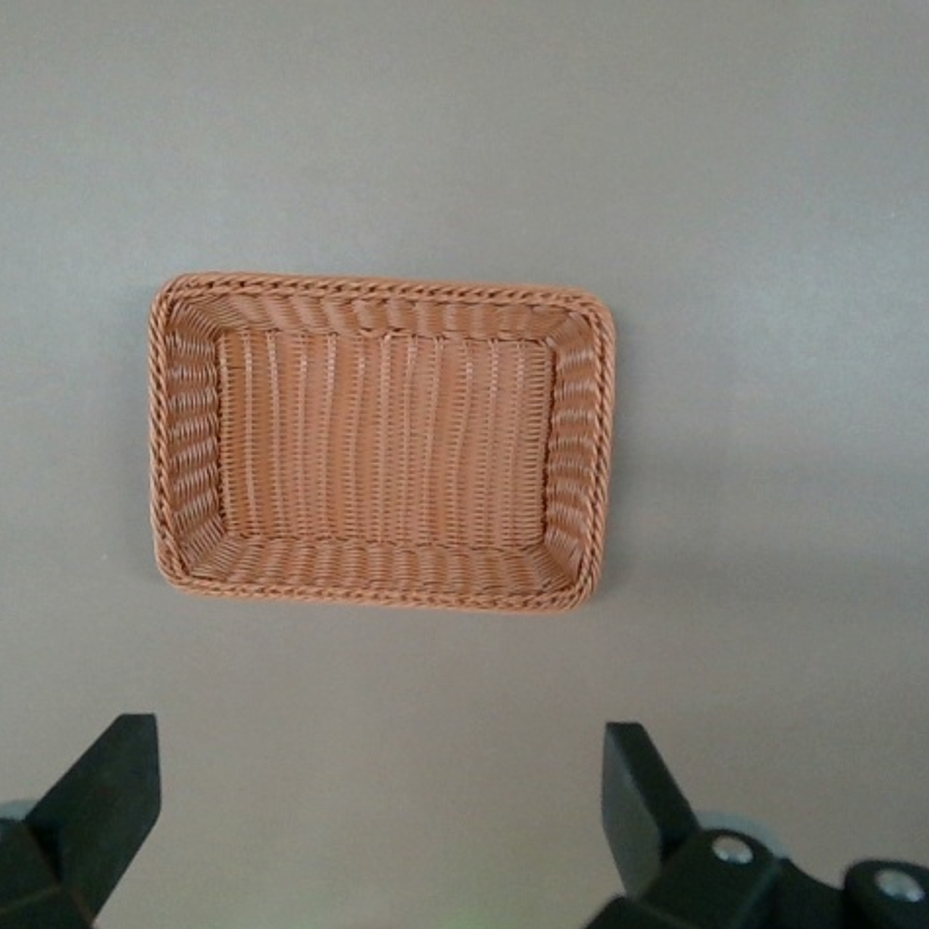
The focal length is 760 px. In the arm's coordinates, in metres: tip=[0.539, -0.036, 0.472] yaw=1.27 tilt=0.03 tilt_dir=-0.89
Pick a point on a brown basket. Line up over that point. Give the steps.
Brown basket: pixel (379, 283)
Spot straight below the gripper: (427, 487)
Error right in the image: about -0.030 m
Error up in the image: about 0.158 m
Image right, in the arm's axes = (cos(yaw), sin(yaw)) = (cos(1.27), sin(1.27)) = (0.296, 0.955)
Image up, in the arm's axes = (-sin(yaw), cos(yaw)) = (-0.955, 0.296)
Move = error right * image right + error up * image up = -0.030 * (0.296, 0.955) + 0.158 * (-0.955, 0.296) = (-0.160, 0.018) m
Goal = tip + move = (0.539, -0.036) + (-0.160, 0.018) = (0.379, -0.018) m
Length of the move = sqrt((-0.160)^2 + 0.018^2) = 0.161 m
Lined up already (within 0.02 m)? 0.161 >= 0.02, so no
